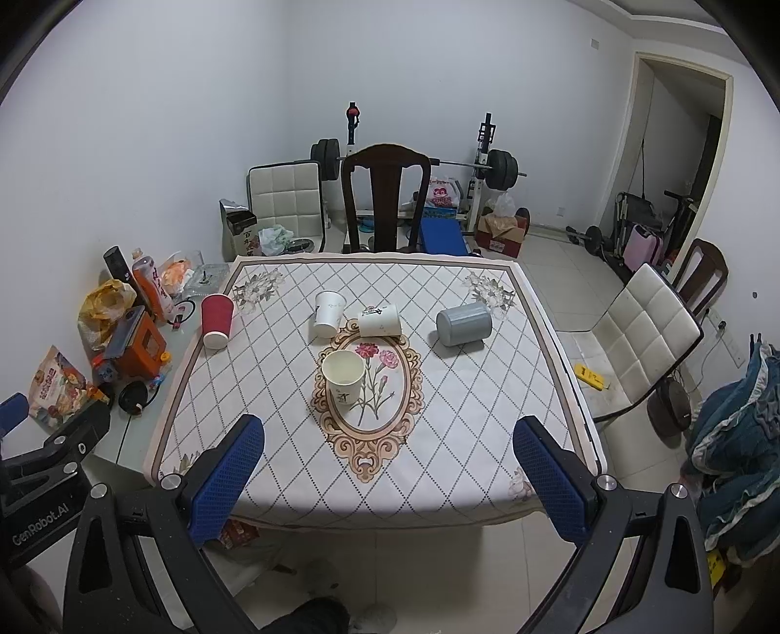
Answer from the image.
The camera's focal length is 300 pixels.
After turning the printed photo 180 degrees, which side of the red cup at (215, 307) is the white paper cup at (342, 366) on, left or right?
left
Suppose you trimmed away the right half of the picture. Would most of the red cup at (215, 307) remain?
yes
